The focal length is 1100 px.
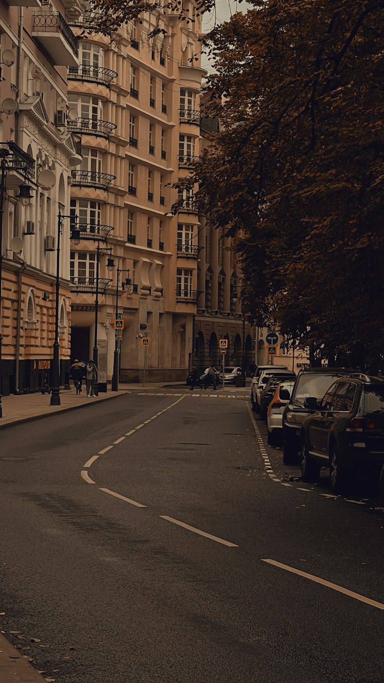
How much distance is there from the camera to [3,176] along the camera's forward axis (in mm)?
31658

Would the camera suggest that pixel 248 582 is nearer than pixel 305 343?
Yes

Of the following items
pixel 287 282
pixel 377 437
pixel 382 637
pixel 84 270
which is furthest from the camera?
pixel 84 270

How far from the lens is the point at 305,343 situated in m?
37.3

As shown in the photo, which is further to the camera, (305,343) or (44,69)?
(44,69)

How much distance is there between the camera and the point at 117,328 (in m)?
64.8

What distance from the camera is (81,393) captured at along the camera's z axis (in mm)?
59881

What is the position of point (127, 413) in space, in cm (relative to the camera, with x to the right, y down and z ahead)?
(-229, 257, 3957)

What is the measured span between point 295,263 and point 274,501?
1116 centimetres

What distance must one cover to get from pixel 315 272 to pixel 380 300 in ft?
7.35

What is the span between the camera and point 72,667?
6.26 meters

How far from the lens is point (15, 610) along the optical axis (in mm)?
7723

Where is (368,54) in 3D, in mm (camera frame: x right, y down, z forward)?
(2831, -4599, 17564)

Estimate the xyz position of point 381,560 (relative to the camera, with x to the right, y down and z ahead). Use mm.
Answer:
(1725, 1997, 10120)

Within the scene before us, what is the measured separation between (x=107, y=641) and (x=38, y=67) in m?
52.6

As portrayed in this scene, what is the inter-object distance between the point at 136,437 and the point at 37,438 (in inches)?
95.8

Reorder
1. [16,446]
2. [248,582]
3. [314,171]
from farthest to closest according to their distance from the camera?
[16,446], [314,171], [248,582]

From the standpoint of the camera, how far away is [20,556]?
9.82m

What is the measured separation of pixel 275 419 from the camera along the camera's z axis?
25.4 metres

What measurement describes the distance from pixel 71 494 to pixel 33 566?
546 cm

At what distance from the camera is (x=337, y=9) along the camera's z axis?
1373 centimetres

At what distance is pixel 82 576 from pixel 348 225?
1059 centimetres

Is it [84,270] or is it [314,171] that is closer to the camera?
[314,171]
